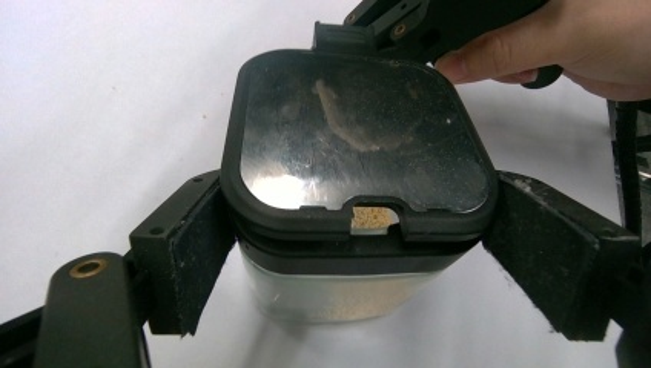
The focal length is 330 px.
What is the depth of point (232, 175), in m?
0.076
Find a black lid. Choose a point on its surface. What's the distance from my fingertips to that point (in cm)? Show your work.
Where the fingertips would meet: at (355, 190), depth ≈ 11.2 cm
Black lid: at (350, 131), depth ≈ 8.6 cm
Forward = object depth − fingertip depth = 8.6 − 11.2 = -2.6 cm
Right of the fingertips ≈ -0.3 cm
Down from the fingertips ≈ -1.6 cm
Total distance = √(forward² + right² + down²) = √((-2.6)² + (-0.3)² + (-1.6)²) = 3.1 cm
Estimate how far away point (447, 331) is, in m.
0.156
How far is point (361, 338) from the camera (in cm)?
15.0
